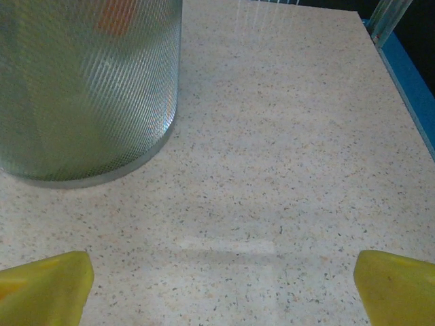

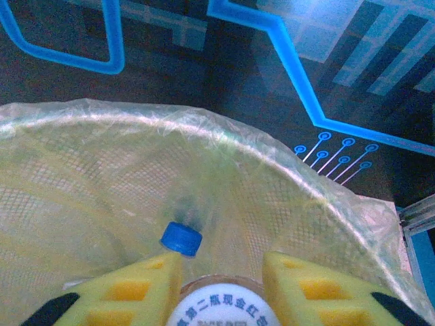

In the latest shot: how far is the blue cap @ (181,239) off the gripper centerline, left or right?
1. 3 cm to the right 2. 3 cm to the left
2
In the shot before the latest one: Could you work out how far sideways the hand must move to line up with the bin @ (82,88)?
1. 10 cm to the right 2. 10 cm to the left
2
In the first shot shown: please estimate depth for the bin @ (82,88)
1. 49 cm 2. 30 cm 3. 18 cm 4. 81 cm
3
